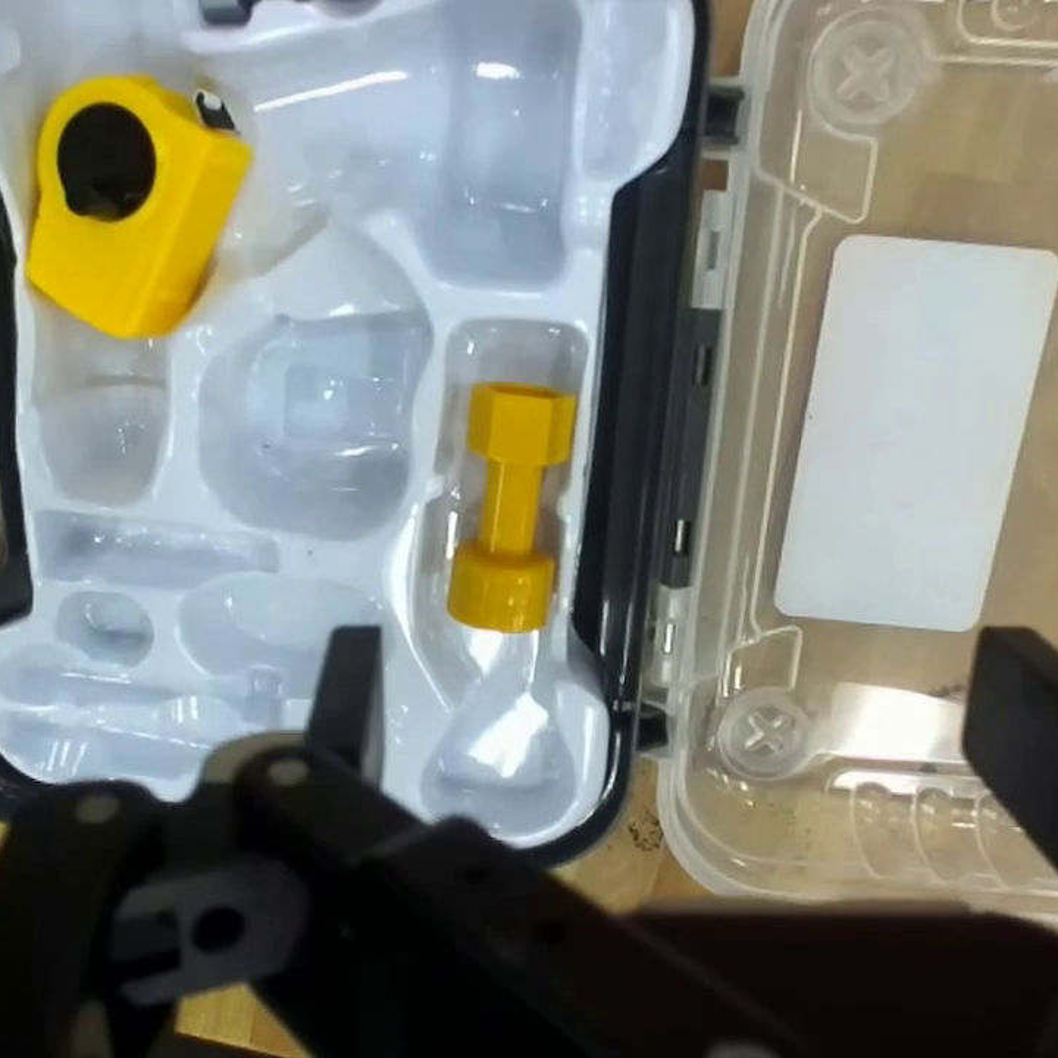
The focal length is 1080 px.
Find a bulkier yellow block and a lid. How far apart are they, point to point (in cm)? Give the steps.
Bulkier yellow block: pixel (135, 171), depth ≈ 27.7 cm
Lid: pixel (1057, 262), depth ≈ 30.9 cm
Difference across the image ≈ 25.4 cm
Depth difference = 30.9 - 27.7 = 3.2 cm
Straight-line distance = √(difference across the image² + depth difference²) = √(25.4² + 3.2²) = 25.6 cm
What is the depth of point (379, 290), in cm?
29.1
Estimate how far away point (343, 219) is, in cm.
28.5
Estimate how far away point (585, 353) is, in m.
0.272
